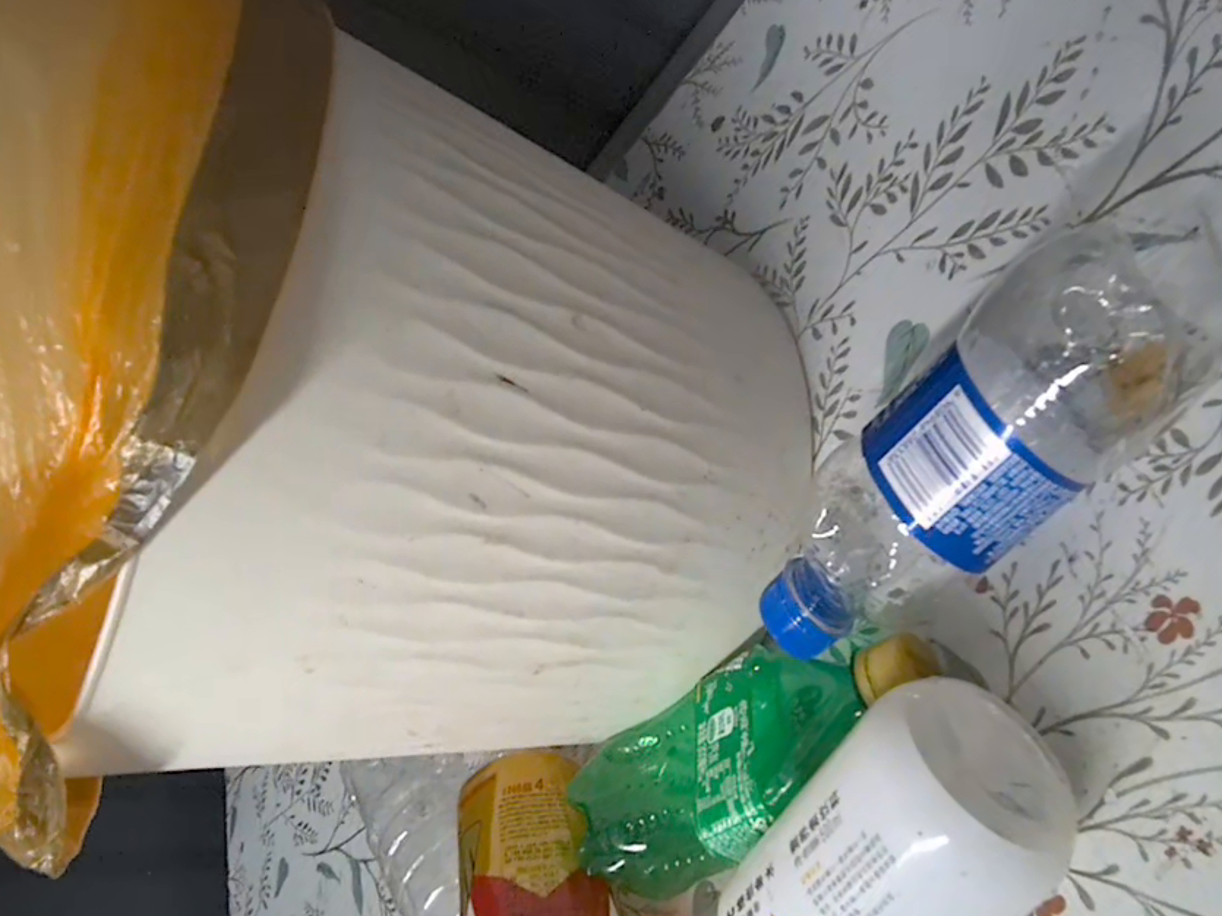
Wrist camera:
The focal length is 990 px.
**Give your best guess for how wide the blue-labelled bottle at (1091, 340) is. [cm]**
5.4 cm

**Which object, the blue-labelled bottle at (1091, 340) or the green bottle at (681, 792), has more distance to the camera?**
the green bottle

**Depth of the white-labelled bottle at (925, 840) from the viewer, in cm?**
25.2 cm

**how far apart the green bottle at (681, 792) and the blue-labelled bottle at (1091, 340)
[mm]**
208 mm

